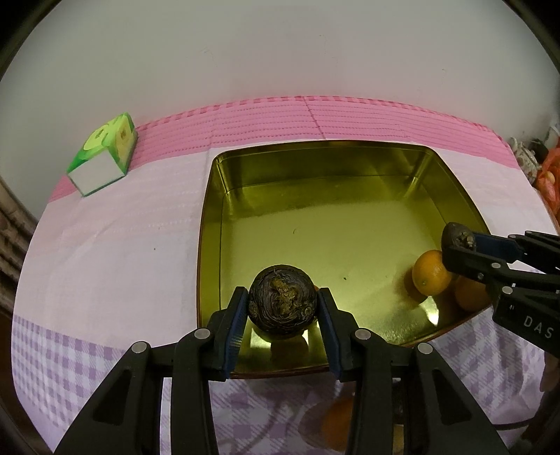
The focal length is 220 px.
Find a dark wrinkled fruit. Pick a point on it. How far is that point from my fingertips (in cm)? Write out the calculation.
Where the fingertips would meet: at (280, 292), depth ~ 13.1 cm
Dark wrinkled fruit: at (282, 296), depth ~ 10.3 cm
Forward = object depth - fingertip depth = 10.3 - 13.1 = -2.8 cm
Right of the fingertips ~ 0.1 cm
Down from the fingertips ~ -0.5 cm
Straight-line distance = sqrt(forward**2 + right**2 + down**2) = sqrt((-2.8)**2 + 0.1**2 + (-0.5)**2) = 2.8 cm
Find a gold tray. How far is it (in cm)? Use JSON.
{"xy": [349, 212], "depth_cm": 19.9}
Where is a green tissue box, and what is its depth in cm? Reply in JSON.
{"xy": [102, 161], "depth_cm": 21.6}
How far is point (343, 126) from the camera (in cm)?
29.3
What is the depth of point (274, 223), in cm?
19.5
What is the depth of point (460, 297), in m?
0.129
